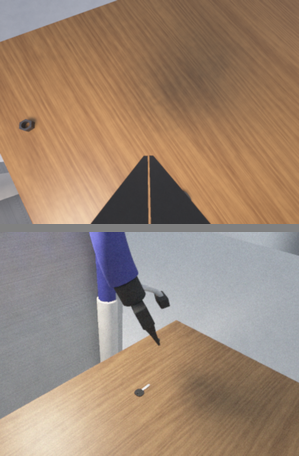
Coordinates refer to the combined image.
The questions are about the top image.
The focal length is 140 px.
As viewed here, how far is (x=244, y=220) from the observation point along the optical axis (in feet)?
0.715

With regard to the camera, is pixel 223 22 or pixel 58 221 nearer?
pixel 58 221

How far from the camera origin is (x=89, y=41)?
0.903 feet

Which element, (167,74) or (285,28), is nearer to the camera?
(167,74)

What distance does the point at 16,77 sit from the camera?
23.7 centimetres

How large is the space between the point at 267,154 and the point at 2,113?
44.5cm

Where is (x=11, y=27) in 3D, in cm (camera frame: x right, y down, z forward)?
(-103.4, -63.7, 106.7)

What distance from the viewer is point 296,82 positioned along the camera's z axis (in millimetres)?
312

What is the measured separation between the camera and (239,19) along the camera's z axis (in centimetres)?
34.8

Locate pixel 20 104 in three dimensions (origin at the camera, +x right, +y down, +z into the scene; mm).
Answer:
(-204, -12, 226)

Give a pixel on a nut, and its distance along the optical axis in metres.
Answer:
(24, 123), 0.215 metres

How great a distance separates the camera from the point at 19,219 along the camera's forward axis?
556mm

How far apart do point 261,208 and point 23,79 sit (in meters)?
0.440

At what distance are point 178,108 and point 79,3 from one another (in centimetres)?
147.9

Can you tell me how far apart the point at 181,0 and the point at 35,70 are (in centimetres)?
34.9

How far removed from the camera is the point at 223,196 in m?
0.224

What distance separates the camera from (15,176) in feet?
0.647
